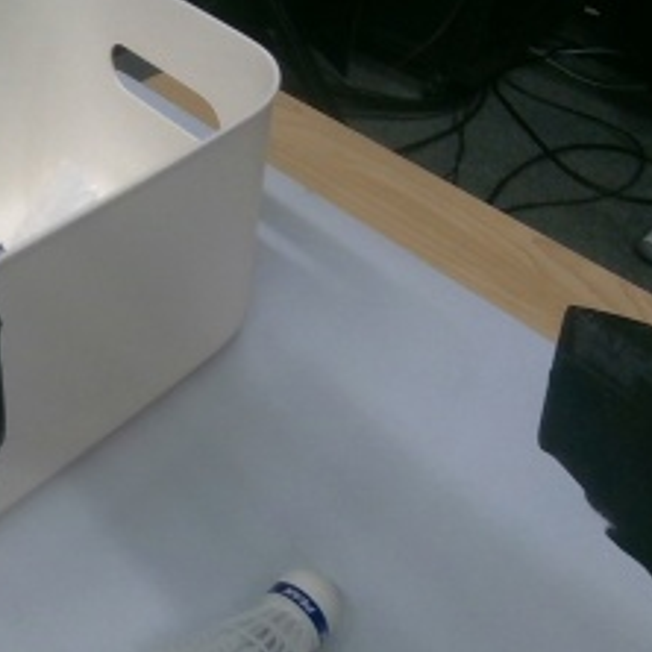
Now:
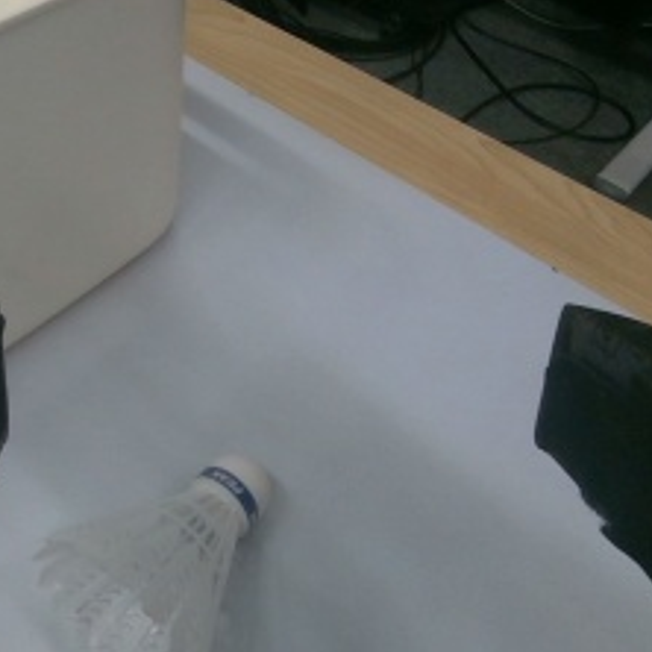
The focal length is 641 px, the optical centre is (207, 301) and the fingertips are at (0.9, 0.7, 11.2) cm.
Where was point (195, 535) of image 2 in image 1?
out of view
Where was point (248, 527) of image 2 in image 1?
[318, 644]
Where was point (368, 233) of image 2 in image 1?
[426, 337]
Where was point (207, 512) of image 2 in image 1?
[282, 632]
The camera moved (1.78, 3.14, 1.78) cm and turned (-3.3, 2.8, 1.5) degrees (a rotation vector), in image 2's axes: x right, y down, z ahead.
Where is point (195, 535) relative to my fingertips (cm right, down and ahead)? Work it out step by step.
Same point in image 1: out of view, so can't triangulate
Depth ≈ 20.5 cm
Right of the camera = (x - centre x) · depth / focal length = (195 - 207) · 20.5 / 641 = -0.4 cm
Down from the camera = (y - centre y) · depth / focal length = (535 - 301) · 20.5 / 641 = 7.5 cm
From the fingertips = (right, down, depth) - fingertips = (-0.4, 7.5, 20.5) - (0.9, 0.7, 11.2) = (-1.3, 6.8, 9.3) cm
Would the fingertips close on that exact spot? no
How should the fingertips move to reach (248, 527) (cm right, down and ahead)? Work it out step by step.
Same point in image 1: (318, 644)
Lens distortion: small
Without the rotation = (318, 644) rotated by (3.3, -2.8, -1.5) degrees = (291, 593)
Shift in y = 593 - 527 = 66 px
Pixels from centre = 593 - 301 = 292 px
Depth = (focal length · move down - pixels from centre · move ahead) / shift = (641 · 3.14 - 292 · 1.78) / 66 = (2012.74 - 519.76) / 66 = 1492.98 / 66 = 22.6 cm
Right of the camera = (x - centre x) · depth / focal length = (248 - 207) · 22.6 / 641 = 1.4 cm
Down from the camera = (y - centre y) · depth / focal length = (527 - 301) · 22.6 / 641 = 8.0 cm
From the fingertips = (right, down, depth) - fingertips = (1.4, 8.0, 22.6) - (0.9, 0.7, 11.2) = (0.5, 7.3, 11.4) cm
Would the fingertips close on that exact spot? no
